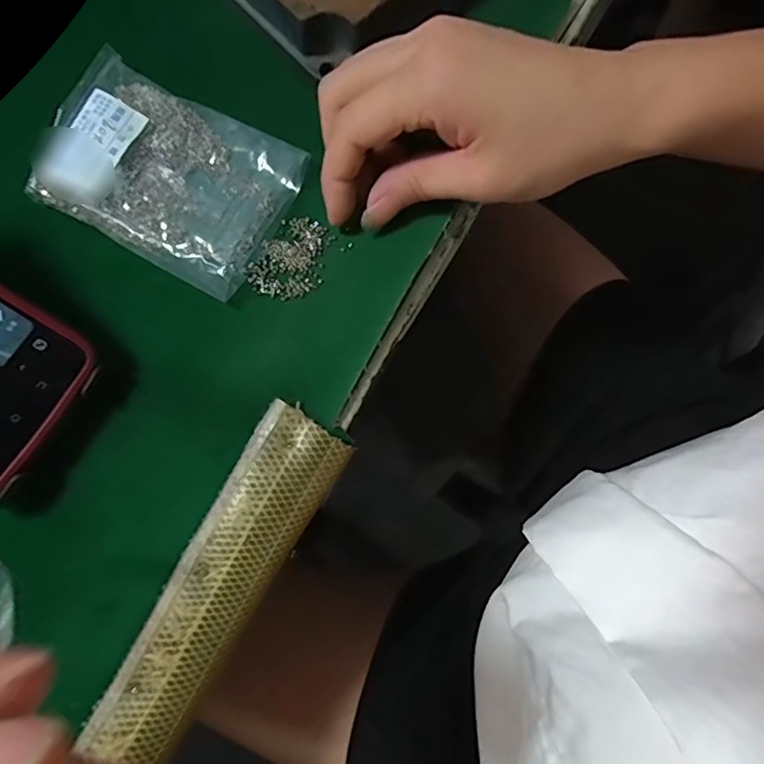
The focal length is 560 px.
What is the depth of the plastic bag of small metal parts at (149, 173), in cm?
26.2
